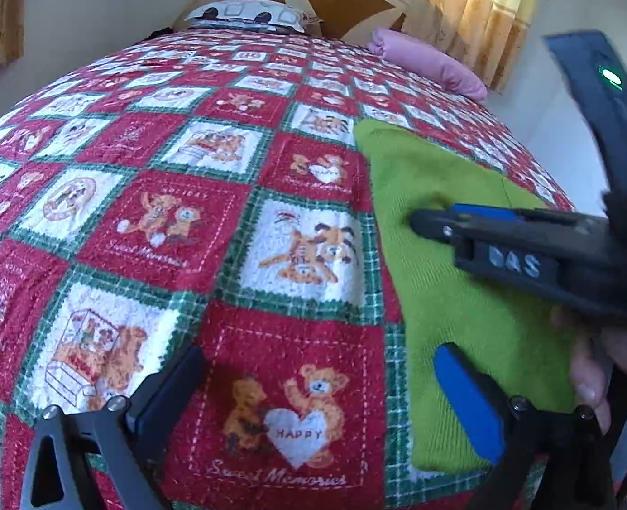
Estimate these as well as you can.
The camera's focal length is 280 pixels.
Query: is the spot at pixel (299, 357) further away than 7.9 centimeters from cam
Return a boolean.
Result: true
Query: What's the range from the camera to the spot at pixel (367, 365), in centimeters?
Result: Roughly 13.1 centimeters.
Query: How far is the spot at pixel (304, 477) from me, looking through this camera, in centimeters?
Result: 8.9 centimeters from the camera.
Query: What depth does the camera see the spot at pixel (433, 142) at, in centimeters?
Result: The depth is 34.2 centimeters.
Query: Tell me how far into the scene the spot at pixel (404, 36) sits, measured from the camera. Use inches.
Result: About 40.2 inches from the camera.
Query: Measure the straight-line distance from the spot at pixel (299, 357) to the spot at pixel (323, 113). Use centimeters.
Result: About 29.0 centimeters.
